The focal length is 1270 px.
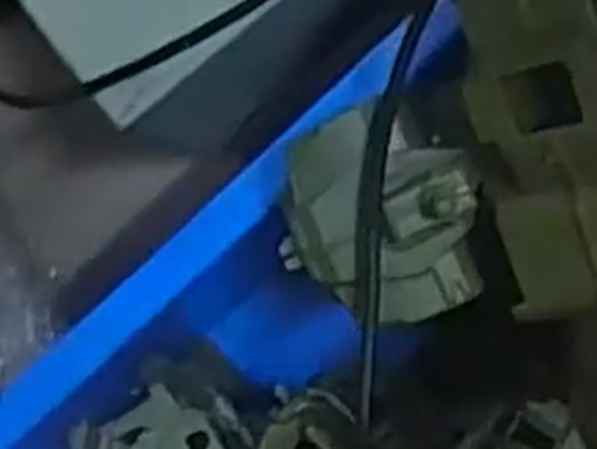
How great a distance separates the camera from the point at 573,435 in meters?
0.437

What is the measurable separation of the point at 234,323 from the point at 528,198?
0.262 m

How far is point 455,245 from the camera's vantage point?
1.453 feet

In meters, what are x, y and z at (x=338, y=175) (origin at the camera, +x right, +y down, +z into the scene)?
(0.014, -0.017, 0.446)

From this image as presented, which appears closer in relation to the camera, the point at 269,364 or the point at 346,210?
the point at 346,210

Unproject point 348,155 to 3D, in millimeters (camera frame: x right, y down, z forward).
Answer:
(18, -24, 444)

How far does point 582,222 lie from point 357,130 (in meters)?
0.088

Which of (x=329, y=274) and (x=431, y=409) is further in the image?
(x=431, y=409)

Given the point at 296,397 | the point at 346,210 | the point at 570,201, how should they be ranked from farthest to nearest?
the point at 296,397, the point at 346,210, the point at 570,201

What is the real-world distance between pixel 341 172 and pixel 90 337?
132mm

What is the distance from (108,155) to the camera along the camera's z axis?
0.866 metres

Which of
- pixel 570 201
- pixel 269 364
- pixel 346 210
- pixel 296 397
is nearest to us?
pixel 570 201

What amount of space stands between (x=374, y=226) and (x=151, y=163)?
1.533ft

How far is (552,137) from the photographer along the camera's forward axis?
1.271 feet

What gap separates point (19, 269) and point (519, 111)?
374mm

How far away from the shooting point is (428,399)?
53.0 centimetres

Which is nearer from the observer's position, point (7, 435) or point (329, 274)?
point (329, 274)

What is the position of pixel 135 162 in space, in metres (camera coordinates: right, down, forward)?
(-0.111, -0.043, 0.879)

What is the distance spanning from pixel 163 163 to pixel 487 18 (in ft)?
1.735

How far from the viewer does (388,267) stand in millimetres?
439

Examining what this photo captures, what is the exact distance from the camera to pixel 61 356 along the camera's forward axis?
1.682 feet

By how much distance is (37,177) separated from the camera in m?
0.833

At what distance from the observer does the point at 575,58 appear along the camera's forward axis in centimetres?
37.0
